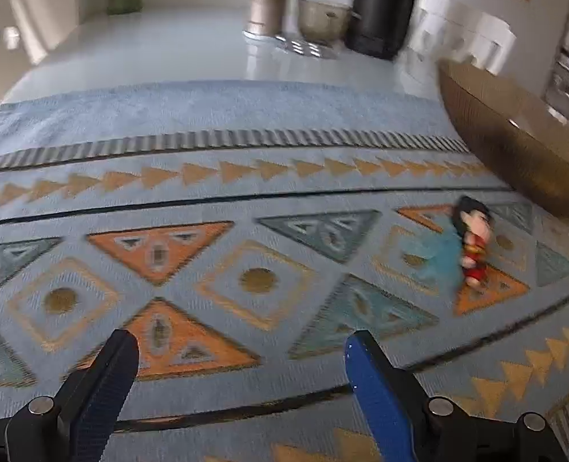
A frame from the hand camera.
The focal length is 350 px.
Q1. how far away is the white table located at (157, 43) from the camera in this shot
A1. Approximately 457mm.

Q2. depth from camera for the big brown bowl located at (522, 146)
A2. Close to 234mm.

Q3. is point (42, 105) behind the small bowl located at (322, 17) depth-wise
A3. No.

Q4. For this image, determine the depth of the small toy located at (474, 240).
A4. It's roughly 197mm from the lens.

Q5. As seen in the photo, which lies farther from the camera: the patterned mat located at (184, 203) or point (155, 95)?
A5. It would be point (155, 95).

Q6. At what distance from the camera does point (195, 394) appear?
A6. 126mm from the camera.

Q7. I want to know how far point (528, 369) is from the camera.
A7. The depth is 158mm.

